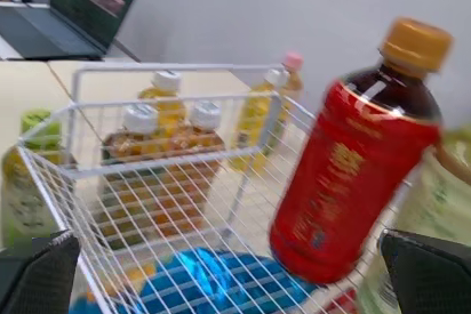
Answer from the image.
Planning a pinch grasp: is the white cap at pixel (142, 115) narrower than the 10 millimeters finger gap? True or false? false
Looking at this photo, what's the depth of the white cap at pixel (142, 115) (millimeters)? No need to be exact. approximately 379 millimeters
